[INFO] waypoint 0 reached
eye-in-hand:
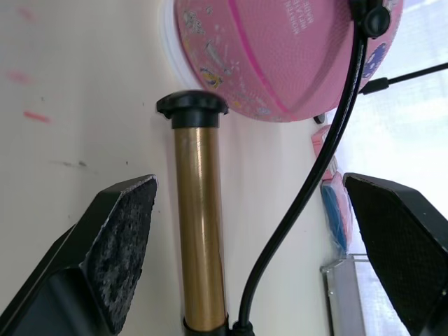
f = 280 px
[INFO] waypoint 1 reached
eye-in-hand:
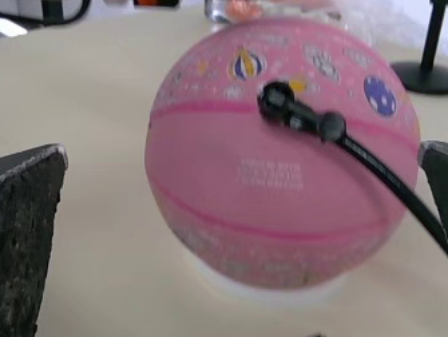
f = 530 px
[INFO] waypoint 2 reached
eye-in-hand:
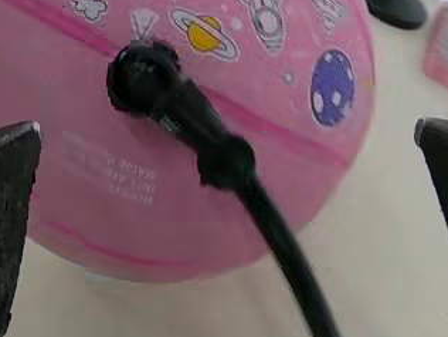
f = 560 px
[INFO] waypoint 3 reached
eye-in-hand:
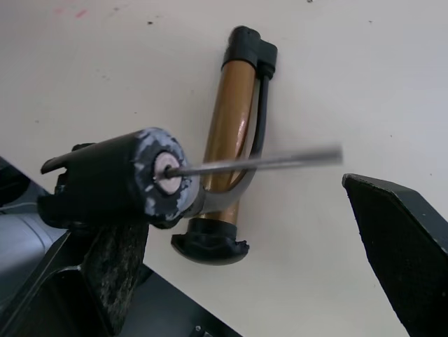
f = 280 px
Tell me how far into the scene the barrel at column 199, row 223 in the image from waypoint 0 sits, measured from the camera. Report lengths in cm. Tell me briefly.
Looks like 18.4 centimetres.
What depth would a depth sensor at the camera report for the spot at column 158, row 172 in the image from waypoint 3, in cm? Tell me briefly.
Maybe 6.3 centimetres.
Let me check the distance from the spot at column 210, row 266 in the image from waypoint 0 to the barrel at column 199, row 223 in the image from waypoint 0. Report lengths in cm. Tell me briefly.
About 3.2 centimetres.
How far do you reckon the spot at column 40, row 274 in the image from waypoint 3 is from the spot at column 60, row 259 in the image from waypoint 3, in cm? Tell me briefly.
They're about 0.5 centimetres apart.
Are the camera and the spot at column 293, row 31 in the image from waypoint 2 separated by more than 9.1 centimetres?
yes
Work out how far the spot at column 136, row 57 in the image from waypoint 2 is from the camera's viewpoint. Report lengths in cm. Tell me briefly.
It's roughly 14.5 centimetres from the lens.
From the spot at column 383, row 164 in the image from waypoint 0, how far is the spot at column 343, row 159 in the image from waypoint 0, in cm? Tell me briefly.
I get 9.4 centimetres.
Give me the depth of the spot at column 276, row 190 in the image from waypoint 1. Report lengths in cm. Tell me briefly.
27.8 centimetres.
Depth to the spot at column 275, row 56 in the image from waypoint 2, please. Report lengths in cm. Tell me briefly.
Close to 17.9 centimetres.
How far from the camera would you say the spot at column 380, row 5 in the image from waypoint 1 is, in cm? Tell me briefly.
Looks like 76.2 centimetres.
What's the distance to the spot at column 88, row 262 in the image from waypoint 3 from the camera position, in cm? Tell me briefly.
The spot at column 88, row 262 in the image from waypoint 3 sits about 6.0 centimetres away.
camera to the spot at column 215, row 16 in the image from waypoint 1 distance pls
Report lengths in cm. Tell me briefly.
Roughly 90.3 centimetres.
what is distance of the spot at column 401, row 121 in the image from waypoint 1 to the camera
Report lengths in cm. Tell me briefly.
The depth is 30.7 centimetres.
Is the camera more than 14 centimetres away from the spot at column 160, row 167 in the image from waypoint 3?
no
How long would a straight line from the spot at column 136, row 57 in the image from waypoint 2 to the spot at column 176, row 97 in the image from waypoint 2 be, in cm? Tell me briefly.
1.5 centimetres
